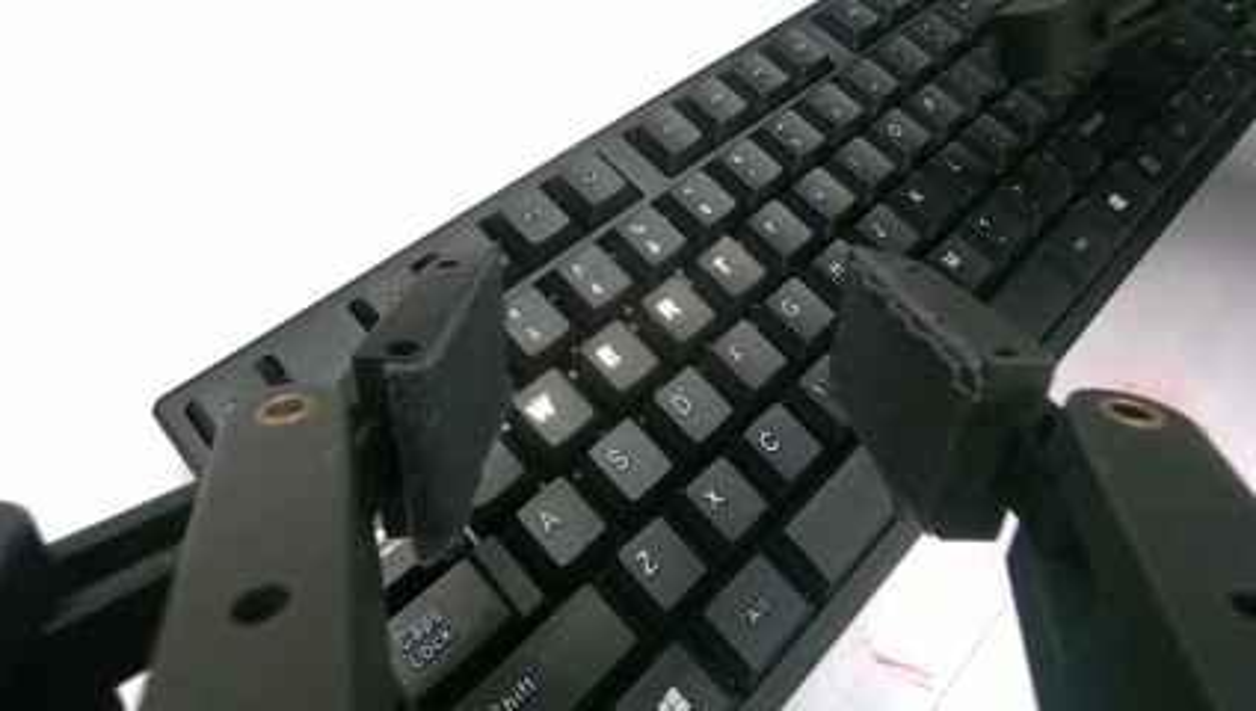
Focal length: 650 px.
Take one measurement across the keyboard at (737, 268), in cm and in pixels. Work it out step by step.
True span: about 12.9 cm
Opposite edges: (640, 110), (908, 547)
Span in pixels = sqrt((908 - 640)^2 + (547 - 110)^2) = 513 px
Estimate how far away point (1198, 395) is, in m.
0.18
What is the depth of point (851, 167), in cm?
17.7
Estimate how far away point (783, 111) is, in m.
0.19
